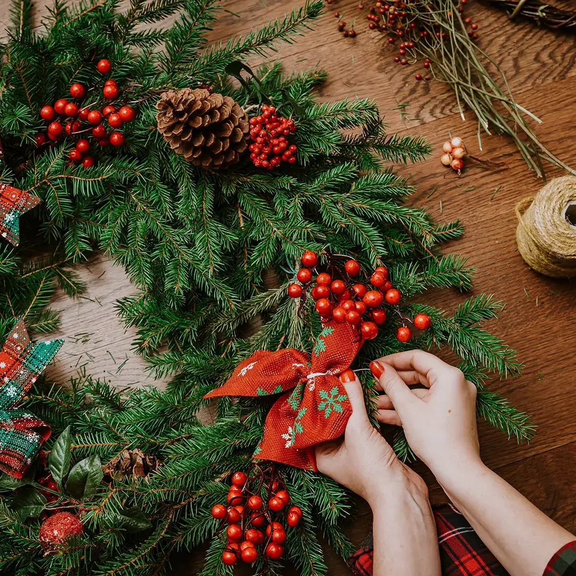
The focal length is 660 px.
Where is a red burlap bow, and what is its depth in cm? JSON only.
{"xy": [302, 395], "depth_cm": 60.2}
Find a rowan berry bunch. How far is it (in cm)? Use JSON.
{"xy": [354, 296], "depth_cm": 59.3}
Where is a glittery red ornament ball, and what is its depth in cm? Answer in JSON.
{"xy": [59, 530], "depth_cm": 58.2}
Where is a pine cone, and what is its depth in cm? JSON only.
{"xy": [203, 126], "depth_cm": 59.8}
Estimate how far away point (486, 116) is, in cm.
71.1
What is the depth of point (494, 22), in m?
0.729
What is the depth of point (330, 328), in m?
0.589
